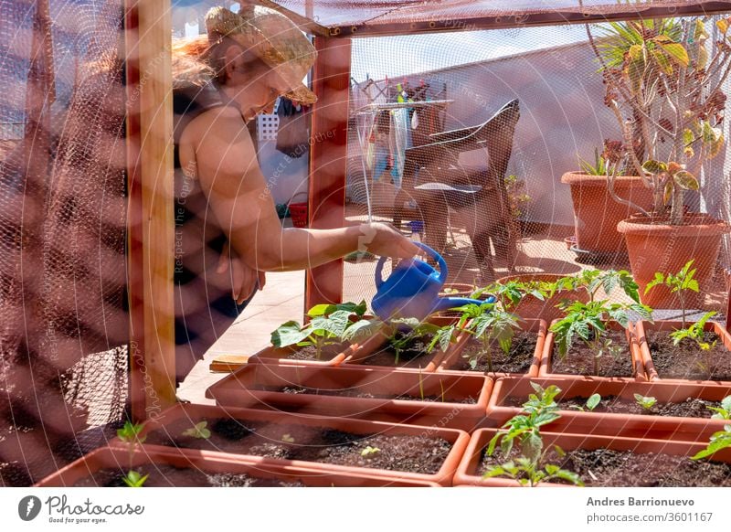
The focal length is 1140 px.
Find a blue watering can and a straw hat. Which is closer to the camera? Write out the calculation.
Blue watering can: at (414, 289), depth ≈ 249.3 cm
Straw hat: at (268, 43), depth ≈ 215.5 cm
Comparison: 215.5 < 249.3
Closer: straw hat
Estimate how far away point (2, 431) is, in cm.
194.3
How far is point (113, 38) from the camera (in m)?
1.921
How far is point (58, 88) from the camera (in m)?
1.888
